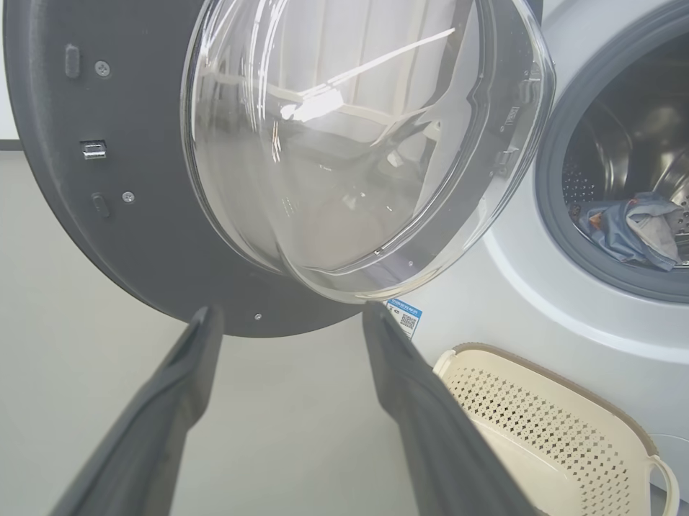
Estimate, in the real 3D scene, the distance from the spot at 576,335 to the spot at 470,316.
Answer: 13.7 centimeters
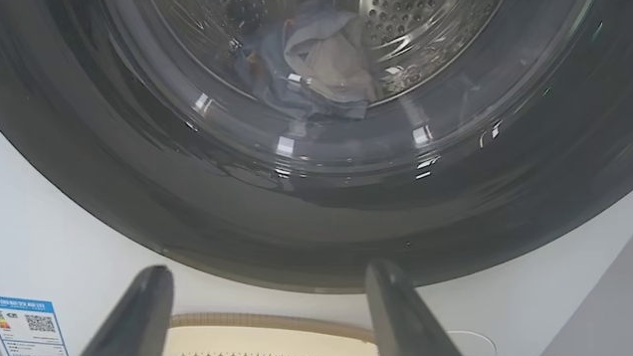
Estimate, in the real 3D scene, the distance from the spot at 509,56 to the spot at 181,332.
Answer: 34.9 centimeters
